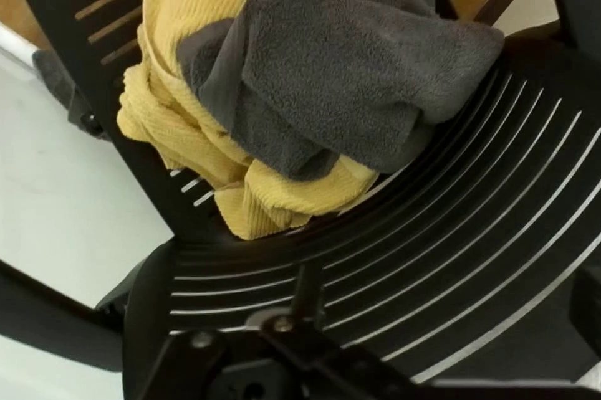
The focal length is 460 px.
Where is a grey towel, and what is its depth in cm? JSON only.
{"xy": [328, 78], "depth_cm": 42.5}
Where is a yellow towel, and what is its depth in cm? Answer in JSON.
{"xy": [267, 203], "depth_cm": 53.6}
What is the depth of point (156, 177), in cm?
61.5
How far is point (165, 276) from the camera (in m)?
0.491
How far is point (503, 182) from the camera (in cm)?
40.1
